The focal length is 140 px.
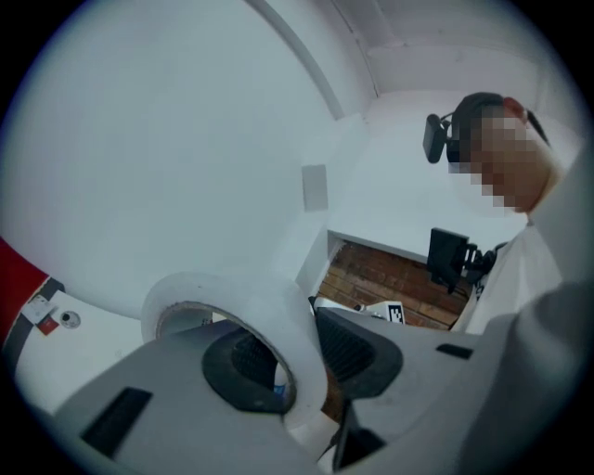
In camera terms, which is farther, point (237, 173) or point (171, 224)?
point (237, 173)

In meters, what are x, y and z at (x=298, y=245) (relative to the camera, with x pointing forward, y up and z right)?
(0.686, -0.031, 0.004)

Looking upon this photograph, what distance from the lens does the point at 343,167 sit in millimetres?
668

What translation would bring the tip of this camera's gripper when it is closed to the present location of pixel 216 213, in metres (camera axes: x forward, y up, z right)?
(0.360, 0.147, -0.306)

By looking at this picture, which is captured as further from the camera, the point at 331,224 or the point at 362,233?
the point at 331,224

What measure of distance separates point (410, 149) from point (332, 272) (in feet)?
2.73

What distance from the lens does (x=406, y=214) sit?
0.50 m

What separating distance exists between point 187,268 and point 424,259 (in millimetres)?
886

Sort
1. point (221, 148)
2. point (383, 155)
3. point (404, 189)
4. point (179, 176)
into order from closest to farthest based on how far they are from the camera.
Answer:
point (179, 176) → point (221, 148) → point (404, 189) → point (383, 155)

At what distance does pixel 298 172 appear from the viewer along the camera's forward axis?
67.1 centimetres

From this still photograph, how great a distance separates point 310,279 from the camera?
0.71m

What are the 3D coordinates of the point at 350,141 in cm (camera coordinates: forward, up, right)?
(65.5, 54.2, 29.2)

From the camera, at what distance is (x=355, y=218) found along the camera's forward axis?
62.6 cm

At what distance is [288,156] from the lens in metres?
0.60

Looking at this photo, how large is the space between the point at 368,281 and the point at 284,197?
0.58 m

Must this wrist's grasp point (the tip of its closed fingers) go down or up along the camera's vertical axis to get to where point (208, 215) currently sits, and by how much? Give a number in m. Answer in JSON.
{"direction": "up", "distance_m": 0.138}

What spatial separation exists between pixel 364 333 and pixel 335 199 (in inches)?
27.16

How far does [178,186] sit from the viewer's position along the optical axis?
0.35 metres

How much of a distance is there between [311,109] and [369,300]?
3.404 feet

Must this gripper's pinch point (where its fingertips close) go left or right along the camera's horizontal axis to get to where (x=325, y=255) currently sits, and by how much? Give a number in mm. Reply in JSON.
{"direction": "right", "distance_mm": 142}

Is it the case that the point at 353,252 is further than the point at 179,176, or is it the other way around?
the point at 353,252

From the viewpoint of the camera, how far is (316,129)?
2.189 ft

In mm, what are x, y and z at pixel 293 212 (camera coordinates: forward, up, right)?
(720, 137, -20)

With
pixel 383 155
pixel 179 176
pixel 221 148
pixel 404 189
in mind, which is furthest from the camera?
pixel 383 155

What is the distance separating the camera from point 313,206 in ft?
2.36

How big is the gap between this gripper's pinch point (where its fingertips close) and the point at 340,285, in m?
0.66

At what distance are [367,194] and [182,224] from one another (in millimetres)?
796
